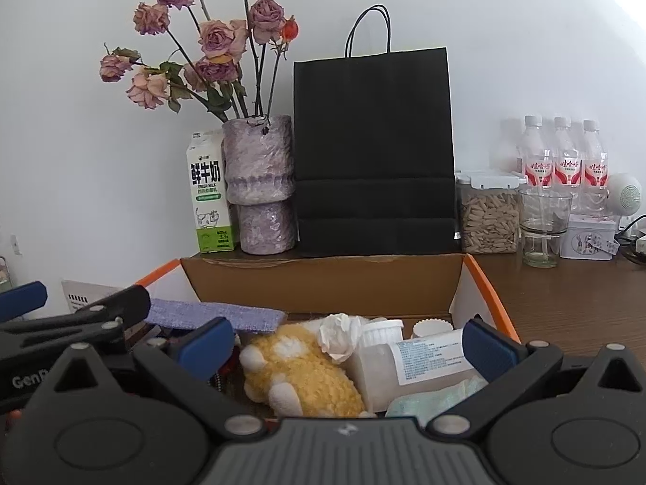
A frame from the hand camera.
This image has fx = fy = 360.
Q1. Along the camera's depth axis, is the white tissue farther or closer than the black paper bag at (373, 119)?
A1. closer

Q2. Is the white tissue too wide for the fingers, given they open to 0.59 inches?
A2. yes

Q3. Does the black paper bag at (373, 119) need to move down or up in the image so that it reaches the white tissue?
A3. down

